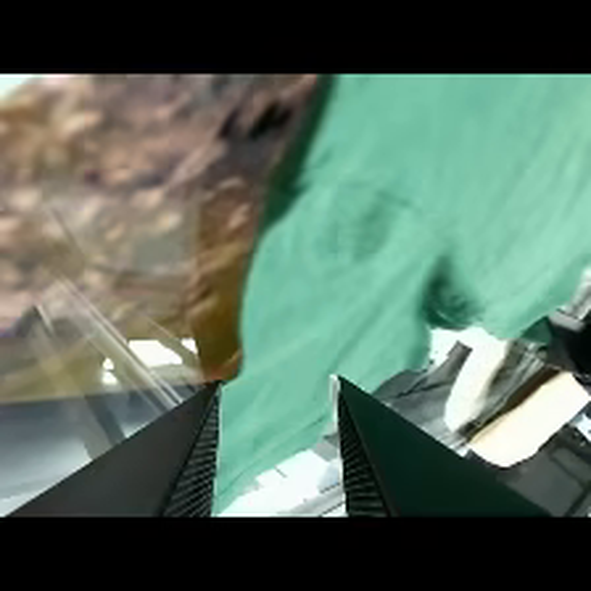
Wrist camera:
Q1. I want to know how far point x=521, y=426 is from the camera. In millimeters, please. Roughly is fine. Just the number.
A1. 960

Q2. Which is nearer in depth, point x=468, y=394 or point x=536, y=434?
A2. point x=468, y=394

Q3. More than 400 mm between the camera and point x=109, y=286? (Y/N)
A3. N

Q4. Looking at this photo, what's the depth of point x=497, y=431? In millimeters, please. Roughly is fine. Just the number.
A4. 956

